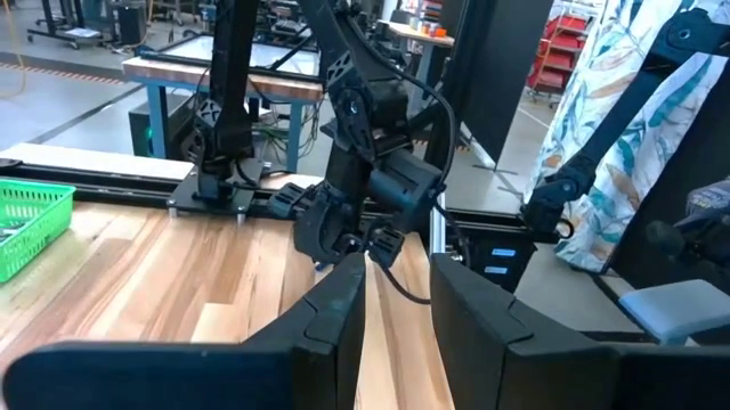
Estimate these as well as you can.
Measured in 3D, the distance from the point at (414, 41) to the point at (349, 91) is 3.47 m.
The camera sees the point at (414, 41) at a depth of 3.48 m.
The point at (49, 57) appears at a camera distance of 4.16 m.
Out of the point at (208, 196) and the point at (627, 324), the one further from the camera is the point at (627, 324).
Between the point at (27, 160) and the point at (65, 140), the more distant from the lens is the point at (65, 140).
